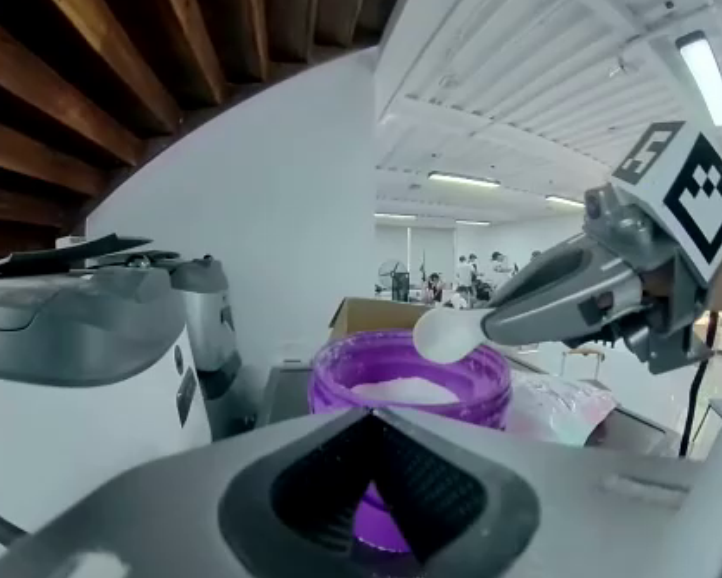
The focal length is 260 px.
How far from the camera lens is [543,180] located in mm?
3424

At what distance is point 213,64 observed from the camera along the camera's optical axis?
847mm

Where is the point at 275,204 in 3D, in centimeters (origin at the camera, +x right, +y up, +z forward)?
(-45.1, 44.4, 129.8)

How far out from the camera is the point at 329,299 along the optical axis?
1462mm

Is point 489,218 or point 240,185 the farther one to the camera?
point 489,218

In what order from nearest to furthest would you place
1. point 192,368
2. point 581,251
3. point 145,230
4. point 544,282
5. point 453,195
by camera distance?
point 581,251
point 544,282
point 192,368
point 145,230
point 453,195

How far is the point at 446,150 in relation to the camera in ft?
9.46

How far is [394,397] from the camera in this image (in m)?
0.27

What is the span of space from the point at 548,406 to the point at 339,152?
1469mm

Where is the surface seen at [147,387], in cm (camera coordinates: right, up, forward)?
(-27.3, -12.9, 27.2)

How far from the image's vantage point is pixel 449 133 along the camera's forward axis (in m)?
2.45

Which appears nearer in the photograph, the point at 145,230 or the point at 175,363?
the point at 175,363

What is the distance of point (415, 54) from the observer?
3.914 feet

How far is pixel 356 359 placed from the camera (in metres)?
0.28

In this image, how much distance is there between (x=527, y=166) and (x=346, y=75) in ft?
9.84

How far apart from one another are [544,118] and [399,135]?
4.988 ft

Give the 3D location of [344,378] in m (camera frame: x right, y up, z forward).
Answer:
(-0.017, -0.094, 0.265)

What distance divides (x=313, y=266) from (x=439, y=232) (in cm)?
416.5

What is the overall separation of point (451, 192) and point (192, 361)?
4357 mm

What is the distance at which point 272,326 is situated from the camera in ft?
4.55

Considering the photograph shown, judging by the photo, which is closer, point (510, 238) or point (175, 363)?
point (175, 363)

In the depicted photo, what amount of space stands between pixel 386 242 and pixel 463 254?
173.1cm

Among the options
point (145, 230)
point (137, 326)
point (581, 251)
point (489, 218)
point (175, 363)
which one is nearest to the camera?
point (581, 251)
